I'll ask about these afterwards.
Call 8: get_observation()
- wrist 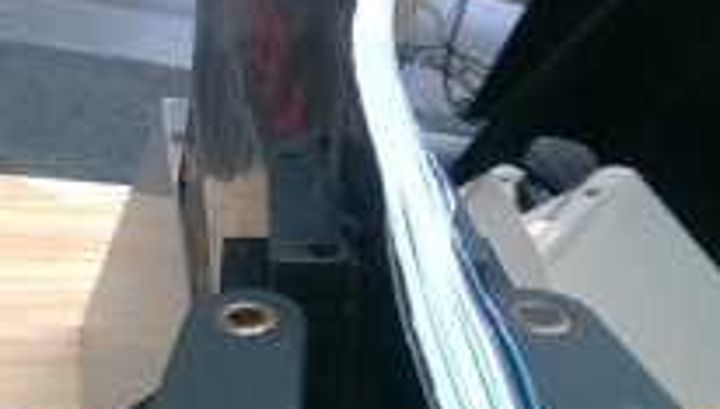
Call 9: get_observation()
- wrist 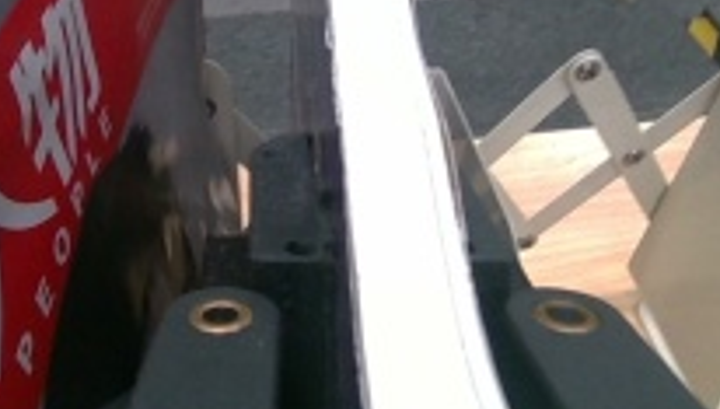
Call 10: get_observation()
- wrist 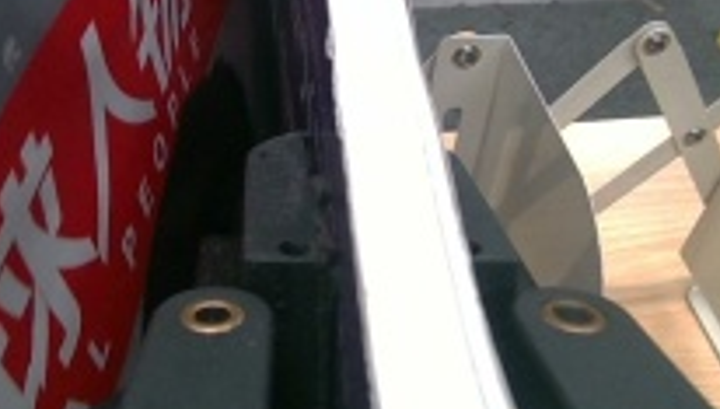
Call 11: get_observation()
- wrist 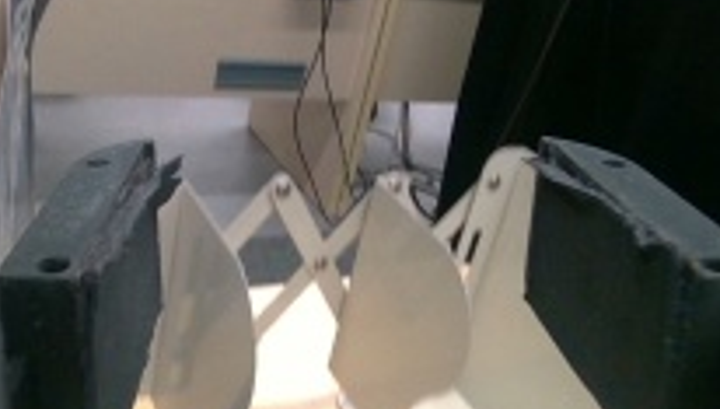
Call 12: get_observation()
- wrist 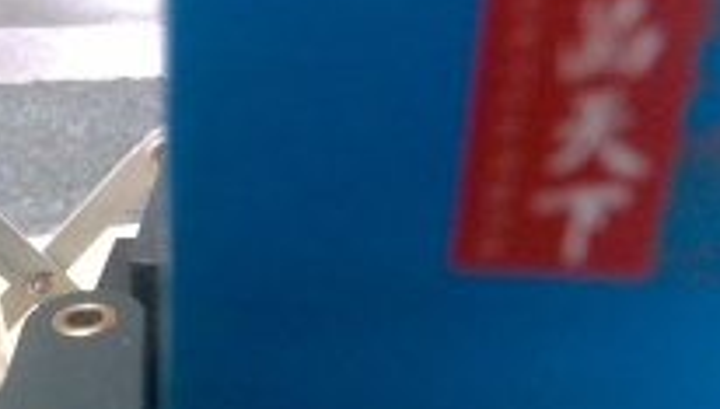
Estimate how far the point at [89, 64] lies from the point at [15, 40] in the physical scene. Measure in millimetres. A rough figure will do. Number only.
165

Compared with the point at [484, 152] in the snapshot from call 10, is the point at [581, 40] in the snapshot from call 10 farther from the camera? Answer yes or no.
yes

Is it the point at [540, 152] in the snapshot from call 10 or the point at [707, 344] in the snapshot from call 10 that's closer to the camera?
point at [540, 152] in the snapshot from call 10

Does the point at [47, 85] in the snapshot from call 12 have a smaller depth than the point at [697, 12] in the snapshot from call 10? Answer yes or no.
yes

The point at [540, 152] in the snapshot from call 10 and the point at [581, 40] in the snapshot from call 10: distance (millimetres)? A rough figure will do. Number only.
1404

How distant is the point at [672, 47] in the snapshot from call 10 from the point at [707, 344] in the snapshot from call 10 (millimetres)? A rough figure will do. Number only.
157

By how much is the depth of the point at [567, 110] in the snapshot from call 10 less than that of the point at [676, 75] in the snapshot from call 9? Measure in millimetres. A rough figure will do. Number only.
1202

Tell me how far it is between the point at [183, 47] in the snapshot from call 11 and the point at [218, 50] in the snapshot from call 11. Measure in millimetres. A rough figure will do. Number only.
81

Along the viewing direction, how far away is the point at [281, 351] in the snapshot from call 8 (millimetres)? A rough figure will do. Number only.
68

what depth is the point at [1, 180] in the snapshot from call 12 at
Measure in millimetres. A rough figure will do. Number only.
1215

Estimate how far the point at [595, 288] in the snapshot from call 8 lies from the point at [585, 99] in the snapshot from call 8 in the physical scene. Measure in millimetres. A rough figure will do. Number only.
1339

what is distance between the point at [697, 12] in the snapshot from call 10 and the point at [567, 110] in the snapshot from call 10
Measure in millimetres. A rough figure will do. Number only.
1530

